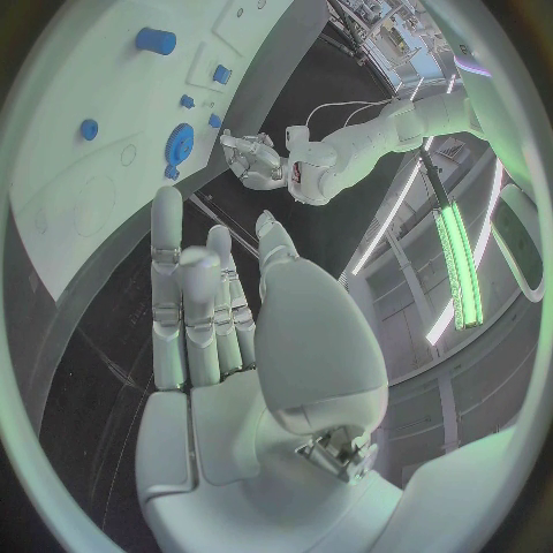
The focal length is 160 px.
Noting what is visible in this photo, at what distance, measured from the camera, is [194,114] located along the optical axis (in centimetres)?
17.8

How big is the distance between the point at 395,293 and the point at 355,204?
6.729 feet

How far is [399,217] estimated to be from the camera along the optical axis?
258.0 centimetres

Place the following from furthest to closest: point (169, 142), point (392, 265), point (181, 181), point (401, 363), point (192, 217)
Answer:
point (392, 265)
point (401, 363)
point (192, 217)
point (181, 181)
point (169, 142)

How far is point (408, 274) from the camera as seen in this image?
1.781 metres

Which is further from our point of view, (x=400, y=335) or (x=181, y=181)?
(x=400, y=335)

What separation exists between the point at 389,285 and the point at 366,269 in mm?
547

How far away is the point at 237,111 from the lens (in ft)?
0.982

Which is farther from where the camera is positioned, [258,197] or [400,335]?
[400,335]

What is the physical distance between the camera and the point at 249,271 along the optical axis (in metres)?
0.866

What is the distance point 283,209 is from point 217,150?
77.9 centimetres

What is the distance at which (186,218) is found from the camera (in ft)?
2.371

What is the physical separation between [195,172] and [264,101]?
32.8 cm

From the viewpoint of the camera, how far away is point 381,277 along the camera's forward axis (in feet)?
8.384

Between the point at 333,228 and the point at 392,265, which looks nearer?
the point at 333,228

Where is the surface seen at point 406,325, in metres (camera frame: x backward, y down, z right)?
(-1.917, 0.641, 2.194)

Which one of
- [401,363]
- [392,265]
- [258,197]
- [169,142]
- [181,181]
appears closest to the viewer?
[169,142]

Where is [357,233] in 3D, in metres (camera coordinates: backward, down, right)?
(-1.206, -0.298, 0.750)

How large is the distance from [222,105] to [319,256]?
118.2 cm

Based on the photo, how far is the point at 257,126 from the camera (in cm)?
51.8

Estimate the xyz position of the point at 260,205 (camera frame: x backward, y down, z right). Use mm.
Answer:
(-1045, -396, -70)

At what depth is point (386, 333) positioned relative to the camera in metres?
2.165

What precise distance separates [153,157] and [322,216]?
1143 mm
